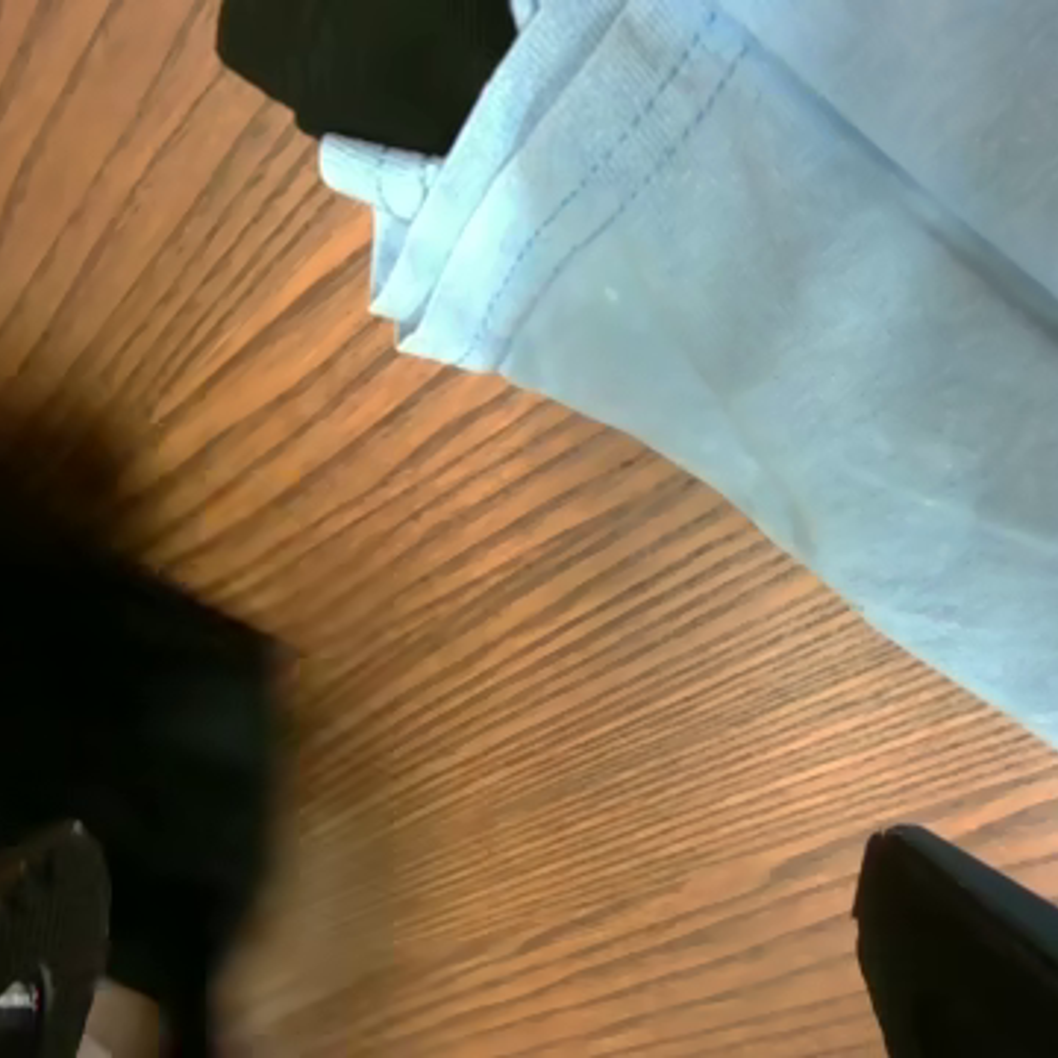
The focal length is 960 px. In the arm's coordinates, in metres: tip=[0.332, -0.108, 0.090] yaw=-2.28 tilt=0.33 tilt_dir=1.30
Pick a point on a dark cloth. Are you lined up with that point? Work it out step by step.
Dark cloth: pixel (374, 63)
Going straight down, the gripper lands at: (641, 440)
Gap right in the image: about -0.038 m
Gap up in the image: about 0.064 m
Image right, in the arm's axes = (cos(yaw), sin(yaw)) = (cos(-2.28), sin(-2.28)) = (-0.651, -0.759)
Image up, in the arm's axes = (-sin(yaw), cos(yaw)) = (0.759, -0.651)
Move = gap right * image right + gap up * image up = -0.038 * (-0.651, -0.759) + 0.064 * (0.759, -0.651) = (0.073, -0.013) m
Target = tip + move = (0.332, -0.108) + (0.073, -0.013) = (0.405, -0.121) m
Length of the move = sqrt(0.073^2 + (-0.013)^2) = 0.074 m
Lined up (within 0.02 m)? 0.074 >= 0.02, so no
